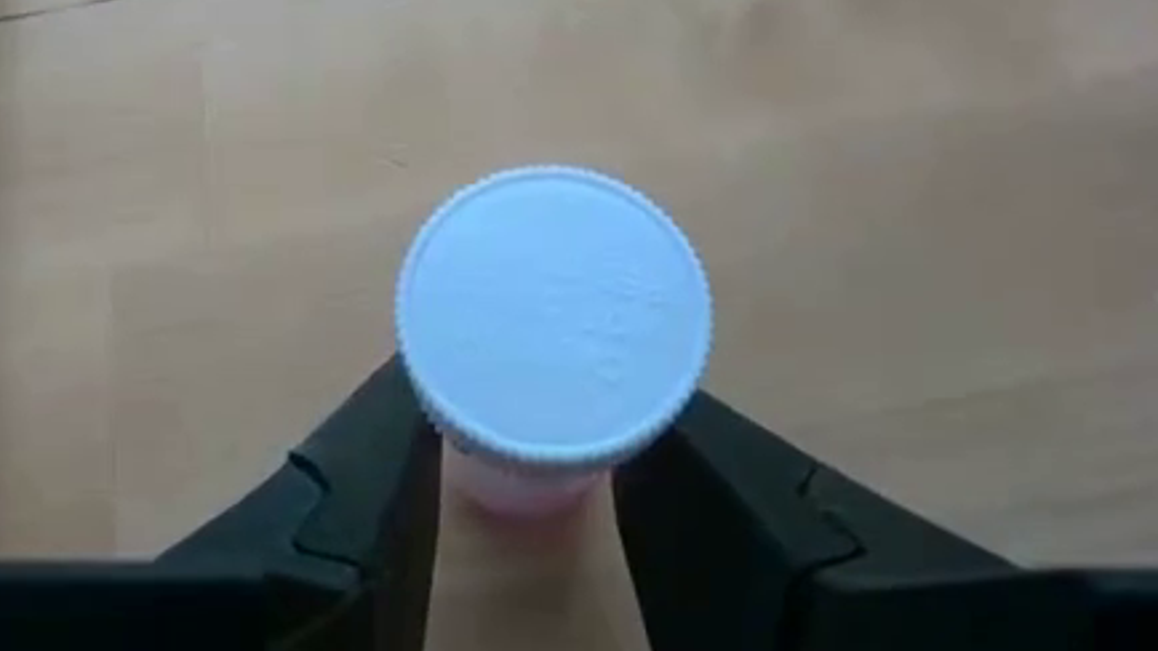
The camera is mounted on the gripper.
Q1. Compared to 10 millimeters, is the white cap wider? Answer in JSON.
A1. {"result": true}

